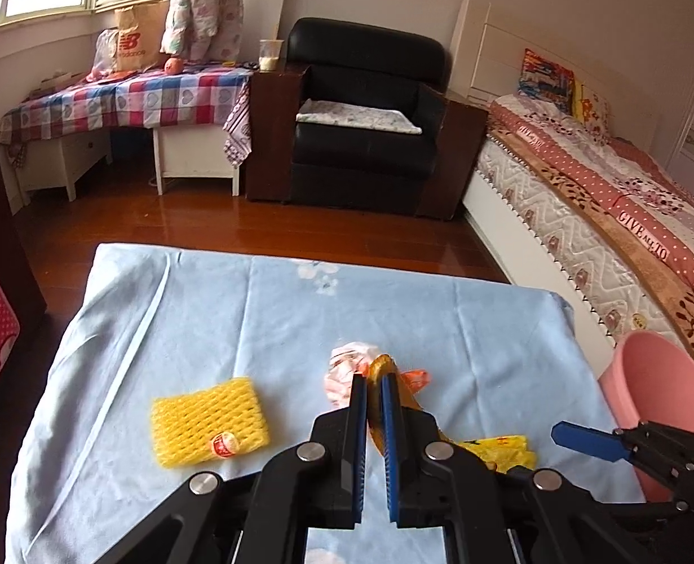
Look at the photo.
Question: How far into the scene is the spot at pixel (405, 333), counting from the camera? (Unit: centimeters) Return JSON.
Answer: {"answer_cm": 31.2}

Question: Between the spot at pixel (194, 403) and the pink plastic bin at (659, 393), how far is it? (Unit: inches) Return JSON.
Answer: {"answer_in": 22.3}

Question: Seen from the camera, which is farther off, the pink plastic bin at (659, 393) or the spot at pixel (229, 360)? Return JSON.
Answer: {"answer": "pink plastic bin at (659, 393)"}

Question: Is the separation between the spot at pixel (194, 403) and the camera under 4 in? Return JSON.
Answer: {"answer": false}

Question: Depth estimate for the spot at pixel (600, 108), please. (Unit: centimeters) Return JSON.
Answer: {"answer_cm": 154.8}

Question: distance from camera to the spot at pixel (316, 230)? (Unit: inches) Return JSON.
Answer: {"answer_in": 51.7}

